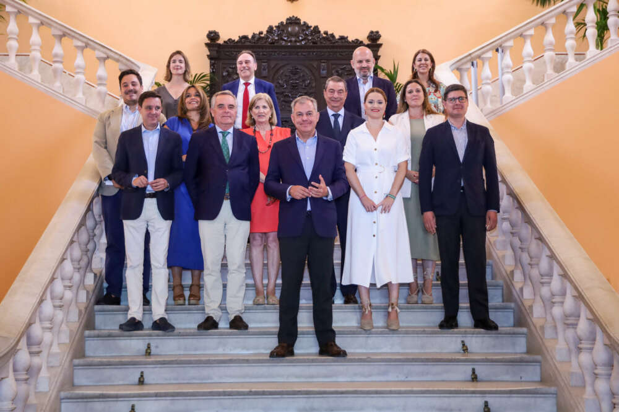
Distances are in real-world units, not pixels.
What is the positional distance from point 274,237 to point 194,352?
91cm

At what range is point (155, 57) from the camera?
865 centimetres

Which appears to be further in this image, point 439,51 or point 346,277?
point 439,51

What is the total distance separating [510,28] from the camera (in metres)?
8.80

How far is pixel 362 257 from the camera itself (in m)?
3.86

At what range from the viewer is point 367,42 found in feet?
28.6

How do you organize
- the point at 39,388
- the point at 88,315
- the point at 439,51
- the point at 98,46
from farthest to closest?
the point at 439,51 > the point at 98,46 > the point at 88,315 > the point at 39,388

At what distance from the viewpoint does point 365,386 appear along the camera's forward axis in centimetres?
348

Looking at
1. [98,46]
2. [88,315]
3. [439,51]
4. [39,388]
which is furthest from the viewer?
[439,51]

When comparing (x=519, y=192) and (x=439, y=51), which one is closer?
(x=519, y=192)

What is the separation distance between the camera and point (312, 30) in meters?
8.60

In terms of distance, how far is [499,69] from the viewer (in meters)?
6.10

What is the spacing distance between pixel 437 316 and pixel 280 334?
1.07m

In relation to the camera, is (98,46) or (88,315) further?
(98,46)

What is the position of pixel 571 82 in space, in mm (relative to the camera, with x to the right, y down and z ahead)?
(2373, -1118, 5672)

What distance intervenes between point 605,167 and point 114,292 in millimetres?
4044

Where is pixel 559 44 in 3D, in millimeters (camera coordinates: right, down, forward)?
(3390, -2184, 8484)

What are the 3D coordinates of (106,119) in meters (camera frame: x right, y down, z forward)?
(-1.44, -0.61, 4.44)

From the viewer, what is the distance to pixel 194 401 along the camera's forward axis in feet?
11.0

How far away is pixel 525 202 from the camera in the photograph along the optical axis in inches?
158

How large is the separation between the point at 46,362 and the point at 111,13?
6397mm

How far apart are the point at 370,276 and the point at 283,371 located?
782mm

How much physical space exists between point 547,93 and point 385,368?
345 cm
